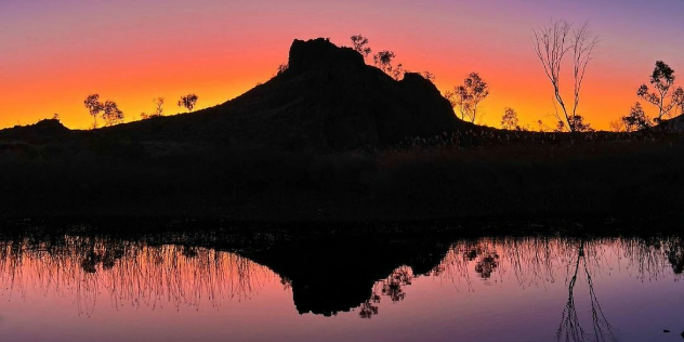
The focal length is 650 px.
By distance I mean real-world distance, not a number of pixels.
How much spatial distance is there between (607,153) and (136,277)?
21443 millimetres

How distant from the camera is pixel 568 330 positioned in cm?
1067

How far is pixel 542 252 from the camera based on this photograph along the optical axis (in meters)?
17.4

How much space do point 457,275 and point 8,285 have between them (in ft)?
34.3

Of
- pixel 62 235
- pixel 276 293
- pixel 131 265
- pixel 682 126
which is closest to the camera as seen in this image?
pixel 276 293

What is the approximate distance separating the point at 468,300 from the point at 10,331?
8.45 metres

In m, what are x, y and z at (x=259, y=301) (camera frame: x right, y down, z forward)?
(-1.69, 2.67, 13.31)

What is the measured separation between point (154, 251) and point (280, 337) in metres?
8.99

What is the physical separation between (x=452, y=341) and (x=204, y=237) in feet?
40.0

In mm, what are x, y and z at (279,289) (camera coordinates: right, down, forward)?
(-1354, 2578, 14164)

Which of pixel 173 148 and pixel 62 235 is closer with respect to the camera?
pixel 62 235

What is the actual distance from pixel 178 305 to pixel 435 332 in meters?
5.42

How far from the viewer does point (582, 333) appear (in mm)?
10461

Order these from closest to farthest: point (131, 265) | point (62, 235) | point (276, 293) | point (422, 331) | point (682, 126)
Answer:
point (422, 331)
point (276, 293)
point (131, 265)
point (62, 235)
point (682, 126)

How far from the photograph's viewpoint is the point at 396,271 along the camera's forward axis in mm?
15641

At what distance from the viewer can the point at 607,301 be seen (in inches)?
494

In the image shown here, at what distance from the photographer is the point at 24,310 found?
13.0 metres

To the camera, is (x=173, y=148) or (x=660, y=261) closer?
(x=660, y=261)

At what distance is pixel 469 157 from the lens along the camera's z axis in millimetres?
28703

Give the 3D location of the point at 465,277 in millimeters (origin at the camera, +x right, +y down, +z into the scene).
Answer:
(2834, 2438, 14891)

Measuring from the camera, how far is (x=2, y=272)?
16.4 metres

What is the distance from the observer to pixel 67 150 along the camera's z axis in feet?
208

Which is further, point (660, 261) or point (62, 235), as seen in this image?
point (62, 235)
